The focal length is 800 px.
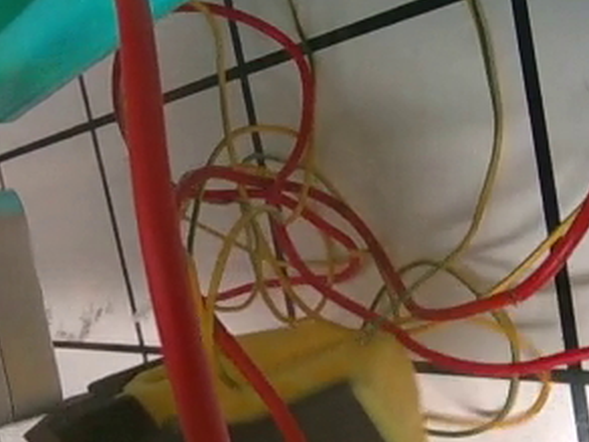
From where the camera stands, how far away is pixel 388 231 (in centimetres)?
23.8

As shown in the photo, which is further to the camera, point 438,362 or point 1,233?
point 438,362

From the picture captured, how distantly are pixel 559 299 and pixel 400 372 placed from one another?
4.4 cm

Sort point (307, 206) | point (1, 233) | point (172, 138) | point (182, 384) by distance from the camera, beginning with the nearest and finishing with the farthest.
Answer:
point (182, 384), point (1, 233), point (307, 206), point (172, 138)

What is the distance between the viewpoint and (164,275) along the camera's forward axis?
0.206 feet

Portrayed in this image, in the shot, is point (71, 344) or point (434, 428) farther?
point (71, 344)

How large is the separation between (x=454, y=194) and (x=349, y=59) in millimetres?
50

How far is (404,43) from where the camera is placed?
0.222m

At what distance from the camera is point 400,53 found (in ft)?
0.734

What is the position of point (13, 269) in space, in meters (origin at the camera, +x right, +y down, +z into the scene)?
(-0.051, 0.009, 0.141)

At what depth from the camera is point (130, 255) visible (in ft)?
1.112

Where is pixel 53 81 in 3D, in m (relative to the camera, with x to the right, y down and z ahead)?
(-0.048, -0.028, 0.158)

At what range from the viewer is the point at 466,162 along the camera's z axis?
0.215 metres

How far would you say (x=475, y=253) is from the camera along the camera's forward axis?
219mm

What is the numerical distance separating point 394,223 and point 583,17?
75 millimetres

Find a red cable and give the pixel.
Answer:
[174, 265]

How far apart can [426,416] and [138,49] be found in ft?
0.640

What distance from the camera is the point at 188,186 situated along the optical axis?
0.906ft
